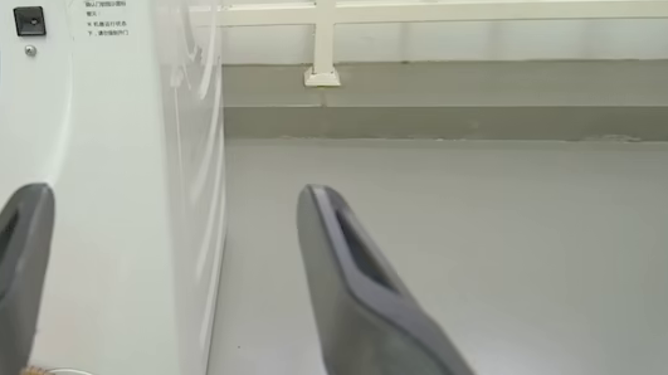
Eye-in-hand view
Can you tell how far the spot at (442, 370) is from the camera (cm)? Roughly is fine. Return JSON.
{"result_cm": 8}
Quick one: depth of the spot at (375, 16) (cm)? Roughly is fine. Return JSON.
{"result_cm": 124}
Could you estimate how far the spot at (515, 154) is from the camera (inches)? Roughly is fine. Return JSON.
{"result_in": 49}
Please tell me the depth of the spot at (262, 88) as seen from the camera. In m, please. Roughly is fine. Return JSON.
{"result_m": 1.28}
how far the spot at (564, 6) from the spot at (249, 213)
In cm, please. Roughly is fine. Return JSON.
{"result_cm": 73}
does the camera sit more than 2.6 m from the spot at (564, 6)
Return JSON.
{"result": false}
